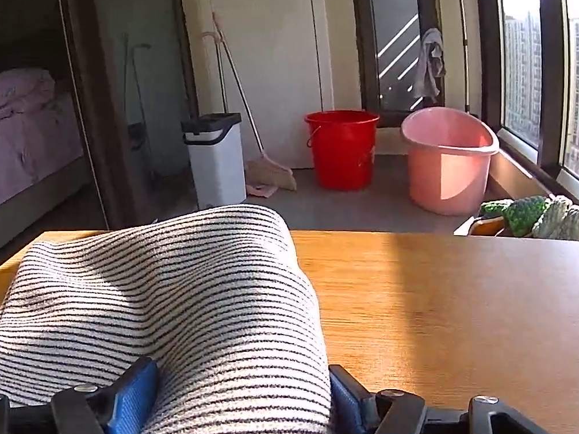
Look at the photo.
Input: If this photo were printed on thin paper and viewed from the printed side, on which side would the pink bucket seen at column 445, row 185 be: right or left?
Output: right
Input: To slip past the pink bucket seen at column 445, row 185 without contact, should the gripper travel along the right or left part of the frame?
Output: left
